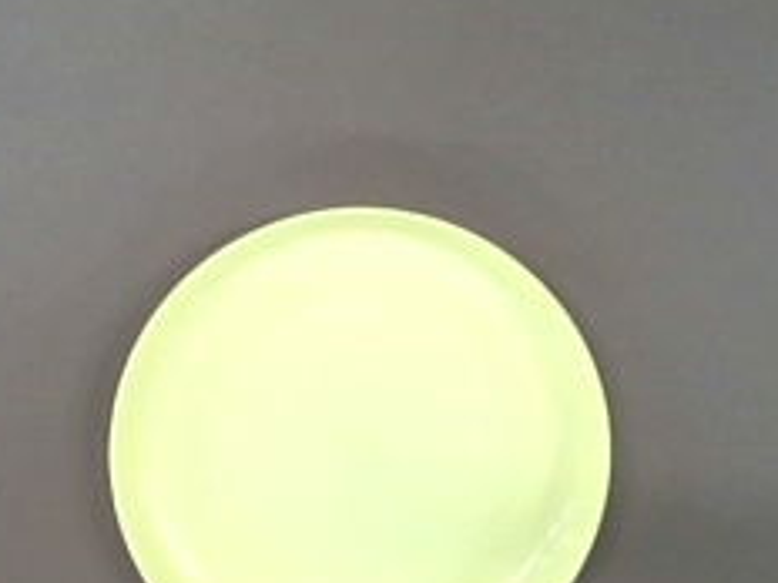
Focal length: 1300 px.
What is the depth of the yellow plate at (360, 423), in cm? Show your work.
True size ≈ 18.5 cm
Edges: (112, 454), (608, 454)
Size in the image = 608 - 112 = 496 px
Distance = focal length · true size / size in the image = 1300 · 18.5 / 496 = 48.5 cm
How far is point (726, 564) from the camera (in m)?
0.50
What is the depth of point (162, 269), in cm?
49.5
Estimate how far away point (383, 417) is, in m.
0.49
